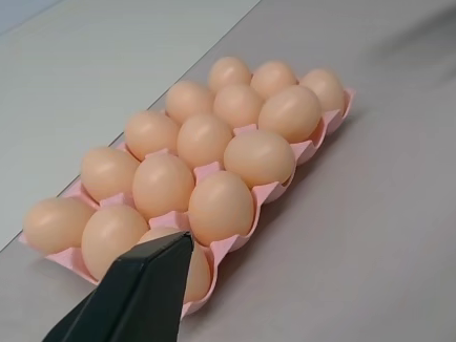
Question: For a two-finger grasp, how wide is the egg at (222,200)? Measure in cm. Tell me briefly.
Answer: Somewhere near 3.9cm.

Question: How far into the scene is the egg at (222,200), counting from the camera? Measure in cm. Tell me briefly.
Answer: Roughly 23.9cm from the viewpoint.

